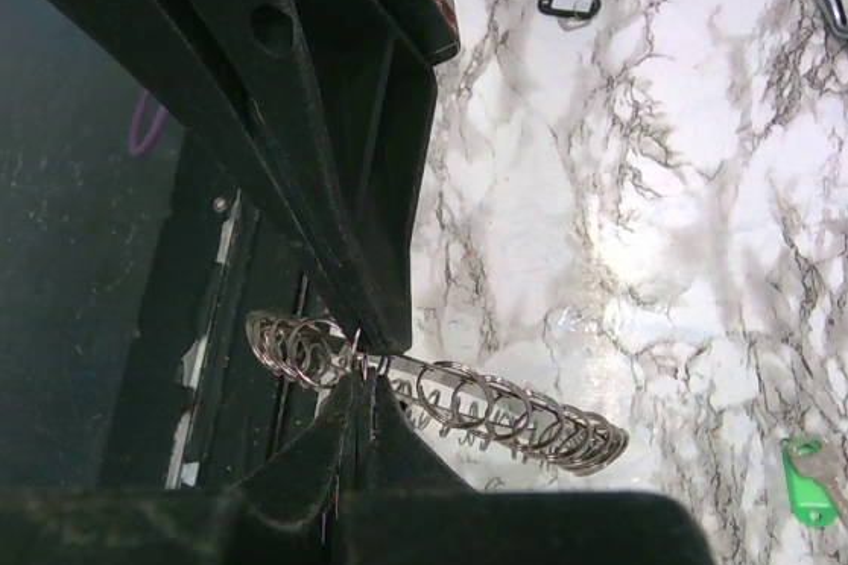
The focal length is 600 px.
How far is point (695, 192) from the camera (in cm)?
40.2
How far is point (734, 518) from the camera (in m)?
0.337
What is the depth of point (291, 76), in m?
0.119
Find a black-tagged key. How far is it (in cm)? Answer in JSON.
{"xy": [566, 5], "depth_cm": 46.6}
